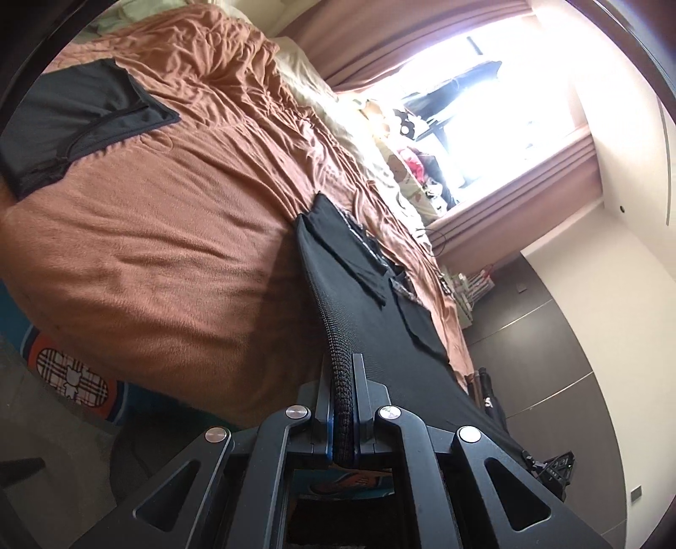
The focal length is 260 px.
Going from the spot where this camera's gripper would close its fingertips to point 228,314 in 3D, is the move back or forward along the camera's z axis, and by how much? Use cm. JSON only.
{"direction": "forward", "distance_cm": 10.2}

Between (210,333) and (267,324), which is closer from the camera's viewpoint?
(210,333)

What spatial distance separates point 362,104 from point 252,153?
1.41 m

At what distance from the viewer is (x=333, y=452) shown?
0.07 metres

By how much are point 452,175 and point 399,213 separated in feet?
5.12

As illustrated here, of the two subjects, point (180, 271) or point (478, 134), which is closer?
point (180, 271)

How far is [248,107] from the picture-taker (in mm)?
539

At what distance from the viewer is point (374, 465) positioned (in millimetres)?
67

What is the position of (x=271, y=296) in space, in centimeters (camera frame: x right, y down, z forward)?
(-7.9, 0.3, 29.3)

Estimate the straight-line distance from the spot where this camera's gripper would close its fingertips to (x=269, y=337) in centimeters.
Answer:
14.6

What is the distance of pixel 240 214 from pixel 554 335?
2.18m

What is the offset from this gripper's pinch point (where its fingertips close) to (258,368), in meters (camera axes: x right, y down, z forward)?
(-0.075, 0.034, 0.097)

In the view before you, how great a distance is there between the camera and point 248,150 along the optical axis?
44.4 centimetres

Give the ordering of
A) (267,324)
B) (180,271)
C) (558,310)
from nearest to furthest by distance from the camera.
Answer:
(180,271)
(267,324)
(558,310)

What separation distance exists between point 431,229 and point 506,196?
707 millimetres

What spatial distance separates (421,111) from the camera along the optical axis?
158.2cm

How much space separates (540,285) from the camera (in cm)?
176.4

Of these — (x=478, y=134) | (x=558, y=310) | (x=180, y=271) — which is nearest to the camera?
(x=180, y=271)

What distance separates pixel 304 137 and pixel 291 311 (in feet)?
2.05

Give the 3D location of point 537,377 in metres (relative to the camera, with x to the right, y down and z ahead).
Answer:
(1.455, 0.612, 1.424)

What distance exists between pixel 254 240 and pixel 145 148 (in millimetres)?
208

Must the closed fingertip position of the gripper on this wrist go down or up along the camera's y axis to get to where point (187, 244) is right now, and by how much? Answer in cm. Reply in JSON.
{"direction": "up", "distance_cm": 8.5}

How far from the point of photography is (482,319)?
2.02 meters

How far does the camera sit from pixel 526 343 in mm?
1624

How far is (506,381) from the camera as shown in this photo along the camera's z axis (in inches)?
62.40

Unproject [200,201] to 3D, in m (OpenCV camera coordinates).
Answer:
(-0.173, -0.116, 0.275)

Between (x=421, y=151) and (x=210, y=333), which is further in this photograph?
(x=421, y=151)
